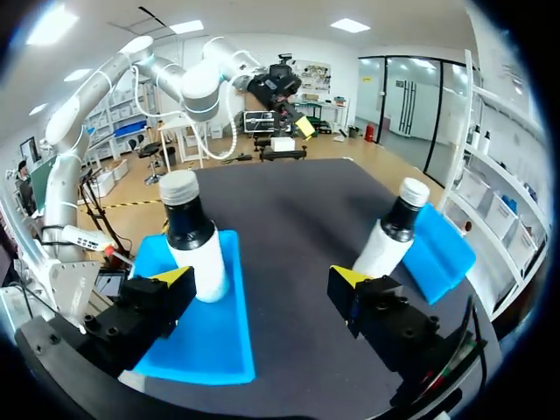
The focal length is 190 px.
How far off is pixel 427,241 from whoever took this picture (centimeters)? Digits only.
34
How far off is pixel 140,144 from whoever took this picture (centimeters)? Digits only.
233
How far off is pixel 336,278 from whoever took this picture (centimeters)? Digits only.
10
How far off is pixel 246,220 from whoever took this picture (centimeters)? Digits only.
43
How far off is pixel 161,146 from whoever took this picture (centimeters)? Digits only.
223
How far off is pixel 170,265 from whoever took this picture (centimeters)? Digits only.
30
